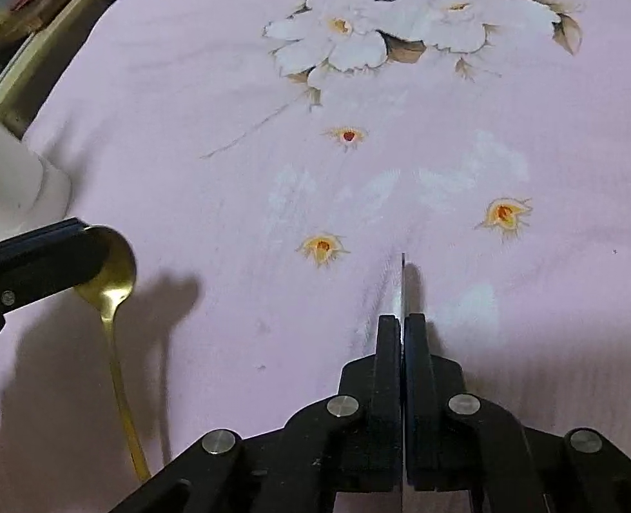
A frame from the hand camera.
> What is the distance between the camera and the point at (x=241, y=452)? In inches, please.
About 2.9 inches.
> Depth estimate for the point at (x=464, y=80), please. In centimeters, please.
About 15.7 centimeters.
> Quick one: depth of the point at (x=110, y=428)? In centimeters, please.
About 15.1 centimeters.
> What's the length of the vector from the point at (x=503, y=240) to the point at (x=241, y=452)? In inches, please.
About 4.2 inches.
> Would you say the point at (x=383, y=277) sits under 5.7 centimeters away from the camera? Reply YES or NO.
NO.
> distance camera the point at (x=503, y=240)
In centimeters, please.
About 12.5 centimeters.
